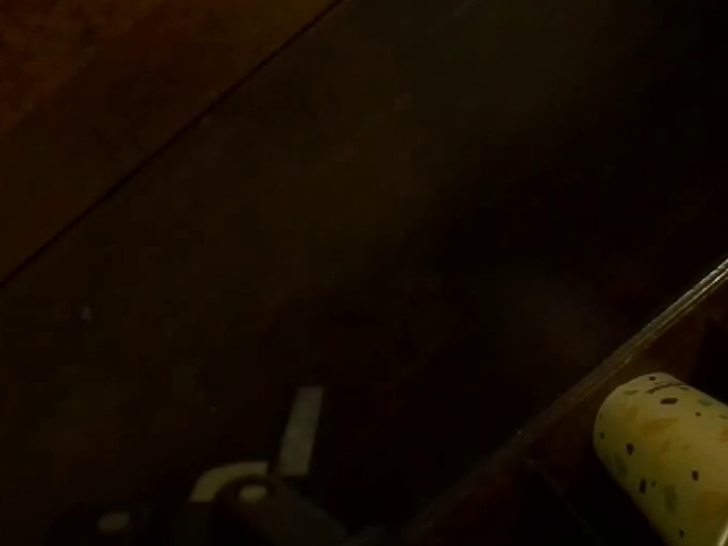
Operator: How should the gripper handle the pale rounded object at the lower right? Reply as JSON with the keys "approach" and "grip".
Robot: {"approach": "move in slowly, keeping clear of the raised edge beside it", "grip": "close gently around its curved sides"}
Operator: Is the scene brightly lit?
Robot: No, most of the scene is very dark.
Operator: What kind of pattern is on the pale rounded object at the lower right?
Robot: It has a speckled pattern of irregular dark and orange-yellow flecks.
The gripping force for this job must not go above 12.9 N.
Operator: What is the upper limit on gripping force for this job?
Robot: 12.9 N
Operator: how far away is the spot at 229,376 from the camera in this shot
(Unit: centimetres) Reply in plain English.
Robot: The camera is separated from the spot at 229,376 by 34 cm.
